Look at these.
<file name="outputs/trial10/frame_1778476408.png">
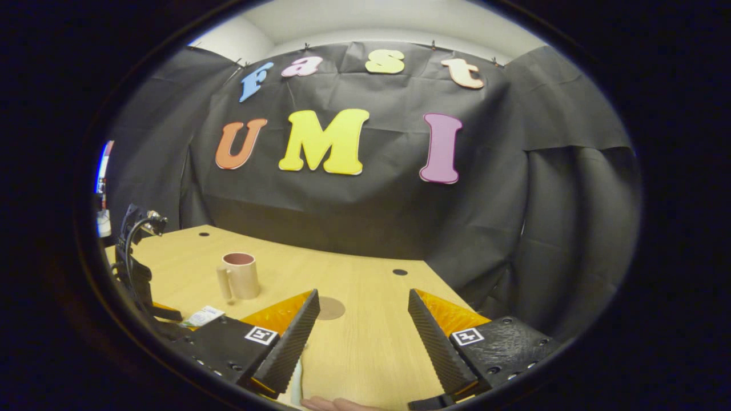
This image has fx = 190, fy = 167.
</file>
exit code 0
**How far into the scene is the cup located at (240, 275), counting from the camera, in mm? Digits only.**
308

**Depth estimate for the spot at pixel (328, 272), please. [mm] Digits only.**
561

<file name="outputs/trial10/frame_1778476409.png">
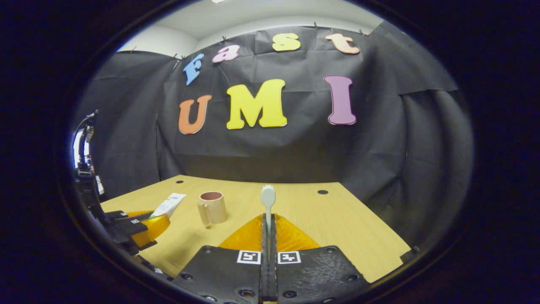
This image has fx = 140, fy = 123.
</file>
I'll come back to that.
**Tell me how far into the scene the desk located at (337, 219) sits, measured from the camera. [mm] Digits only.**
379

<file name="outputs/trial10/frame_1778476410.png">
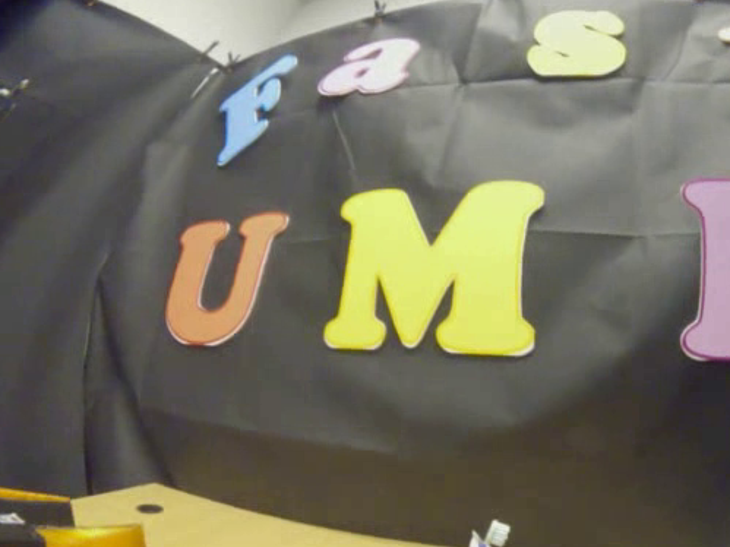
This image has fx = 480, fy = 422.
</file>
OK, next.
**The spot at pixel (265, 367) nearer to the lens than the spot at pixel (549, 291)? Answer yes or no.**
no

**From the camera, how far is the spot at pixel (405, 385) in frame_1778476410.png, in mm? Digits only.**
723

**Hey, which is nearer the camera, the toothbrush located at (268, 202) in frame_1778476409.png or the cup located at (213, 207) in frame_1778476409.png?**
toothbrush

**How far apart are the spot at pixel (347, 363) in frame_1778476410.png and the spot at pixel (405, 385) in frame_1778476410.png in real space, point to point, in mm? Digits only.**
118

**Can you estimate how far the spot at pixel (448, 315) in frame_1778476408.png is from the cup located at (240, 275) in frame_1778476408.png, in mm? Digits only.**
407

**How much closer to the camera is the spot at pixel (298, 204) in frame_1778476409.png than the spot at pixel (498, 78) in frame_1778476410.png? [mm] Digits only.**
354

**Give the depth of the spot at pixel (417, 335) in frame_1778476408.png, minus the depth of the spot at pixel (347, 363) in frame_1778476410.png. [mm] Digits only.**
-507

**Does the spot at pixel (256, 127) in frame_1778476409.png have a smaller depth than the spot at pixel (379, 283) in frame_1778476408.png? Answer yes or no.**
no

